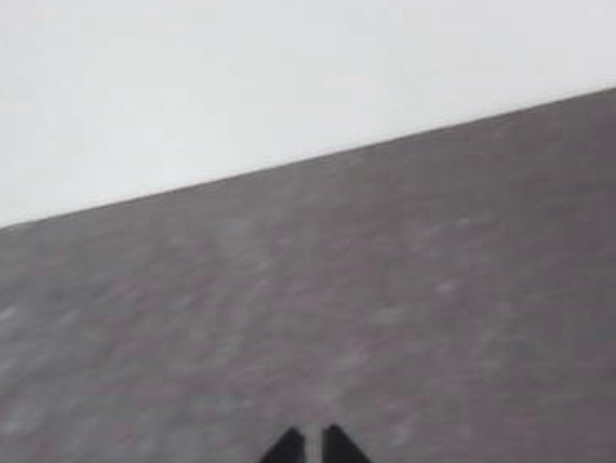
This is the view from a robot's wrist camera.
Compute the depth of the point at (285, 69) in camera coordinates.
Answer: roughly 0.735 metres
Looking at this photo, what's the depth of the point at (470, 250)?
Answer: roughly 0.552 metres
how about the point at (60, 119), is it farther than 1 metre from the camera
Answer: nope
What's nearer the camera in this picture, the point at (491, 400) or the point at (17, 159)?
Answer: the point at (491, 400)
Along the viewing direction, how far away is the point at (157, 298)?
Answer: roughly 0.630 metres
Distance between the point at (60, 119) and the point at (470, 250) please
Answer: roughly 0.467 metres
